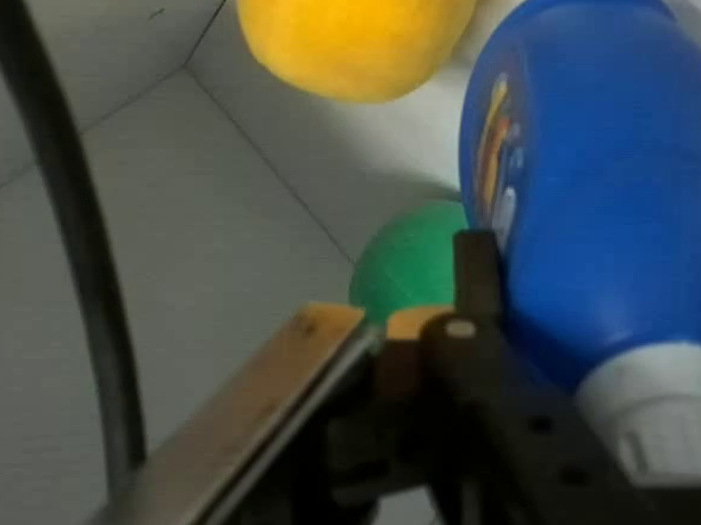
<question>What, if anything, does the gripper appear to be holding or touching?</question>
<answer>Possibly touching the blue bottle; nothing clearly held.</answer>
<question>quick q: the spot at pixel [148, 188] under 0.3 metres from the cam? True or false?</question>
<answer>false</answer>
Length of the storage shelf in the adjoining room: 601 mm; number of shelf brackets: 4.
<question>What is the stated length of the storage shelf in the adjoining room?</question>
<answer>601 mm</answer>
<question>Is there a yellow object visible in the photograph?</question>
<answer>Yes, a yellow object is visible at the top of the photograph.</answer>
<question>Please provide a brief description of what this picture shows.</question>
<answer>A robotic gripper is positioned beside a blue bottle with a white cap, with a green rounded object and a yellow rounded object near pale, flat surfaces that meet at a corner.</answer>
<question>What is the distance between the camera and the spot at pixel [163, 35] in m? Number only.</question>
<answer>0.333</answer>
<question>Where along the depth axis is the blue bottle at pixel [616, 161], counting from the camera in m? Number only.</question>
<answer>0.139</answer>
